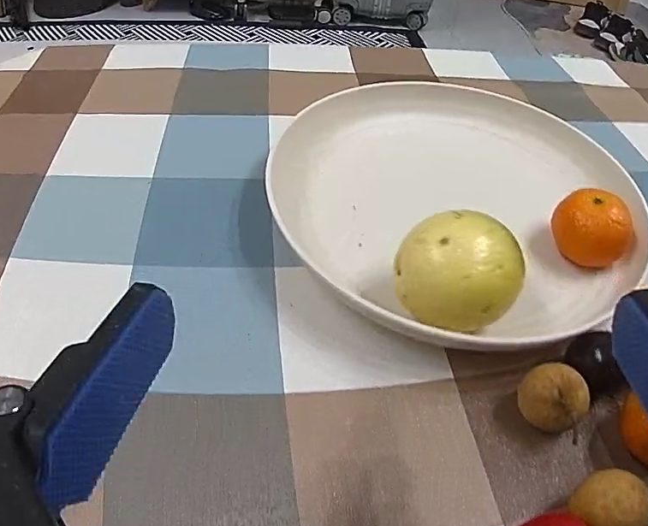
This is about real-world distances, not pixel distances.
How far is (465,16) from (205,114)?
7.524 feet

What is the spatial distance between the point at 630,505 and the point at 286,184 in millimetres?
245

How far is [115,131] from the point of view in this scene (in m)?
0.365

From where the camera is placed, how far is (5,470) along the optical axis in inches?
2.36

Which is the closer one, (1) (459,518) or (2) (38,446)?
(2) (38,446)

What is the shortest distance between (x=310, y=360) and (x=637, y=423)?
0.153m

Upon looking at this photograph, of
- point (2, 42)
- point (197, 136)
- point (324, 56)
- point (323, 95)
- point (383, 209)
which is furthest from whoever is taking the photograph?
point (2, 42)

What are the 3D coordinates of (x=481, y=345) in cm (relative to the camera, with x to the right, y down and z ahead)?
(6.9, 3.9, 22.9)

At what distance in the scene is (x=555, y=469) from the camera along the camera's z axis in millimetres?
212

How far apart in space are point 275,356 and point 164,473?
0.079 m

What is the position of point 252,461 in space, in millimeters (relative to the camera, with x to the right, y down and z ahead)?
(-31, 85, 213)

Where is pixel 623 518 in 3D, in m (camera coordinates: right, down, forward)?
(0.107, 0.107, 0.162)

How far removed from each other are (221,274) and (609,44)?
2662mm

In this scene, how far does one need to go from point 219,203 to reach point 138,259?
0.065m

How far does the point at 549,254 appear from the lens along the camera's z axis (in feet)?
0.986

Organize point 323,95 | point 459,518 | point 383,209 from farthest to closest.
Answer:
point 323,95 > point 383,209 > point 459,518

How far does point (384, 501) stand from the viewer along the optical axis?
20.3cm

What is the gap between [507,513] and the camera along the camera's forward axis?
0.649 feet

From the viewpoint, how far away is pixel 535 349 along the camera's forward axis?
25.9 centimetres

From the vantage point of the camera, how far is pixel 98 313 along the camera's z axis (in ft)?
0.841

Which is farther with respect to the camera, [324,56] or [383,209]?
[324,56]

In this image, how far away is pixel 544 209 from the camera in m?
0.328

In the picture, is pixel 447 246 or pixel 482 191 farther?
pixel 482 191
